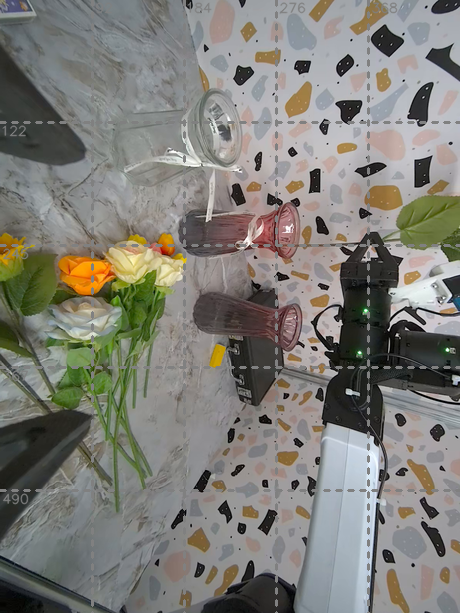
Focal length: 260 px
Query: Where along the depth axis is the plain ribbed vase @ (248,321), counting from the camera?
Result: 552 millimeters
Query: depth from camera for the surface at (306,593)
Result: 266 millimeters
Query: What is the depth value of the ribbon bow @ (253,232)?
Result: 441 millimeters
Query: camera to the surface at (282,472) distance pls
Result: 780 millimeters
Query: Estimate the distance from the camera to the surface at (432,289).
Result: 343 millimeters
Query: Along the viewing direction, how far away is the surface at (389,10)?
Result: 354 millimeters
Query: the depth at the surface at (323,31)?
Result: 396 millimeters
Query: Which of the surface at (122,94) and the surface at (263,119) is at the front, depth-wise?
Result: The surface at (122,94)
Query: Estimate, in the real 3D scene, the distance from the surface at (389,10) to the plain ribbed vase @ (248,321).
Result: 534 millimeters
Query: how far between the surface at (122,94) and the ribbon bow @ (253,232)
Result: 299 millimeters
